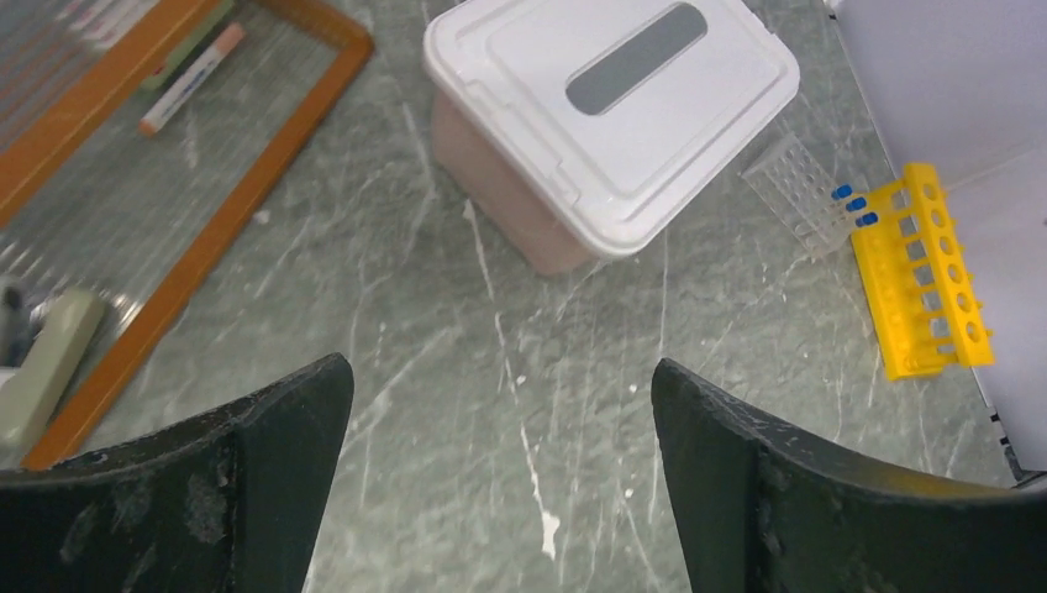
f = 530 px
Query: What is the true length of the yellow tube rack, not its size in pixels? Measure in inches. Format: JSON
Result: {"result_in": 8.6}
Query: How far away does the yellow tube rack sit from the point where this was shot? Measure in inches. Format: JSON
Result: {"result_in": 25.5}
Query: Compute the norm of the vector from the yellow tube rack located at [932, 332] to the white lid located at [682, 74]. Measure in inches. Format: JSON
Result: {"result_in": 19.4}
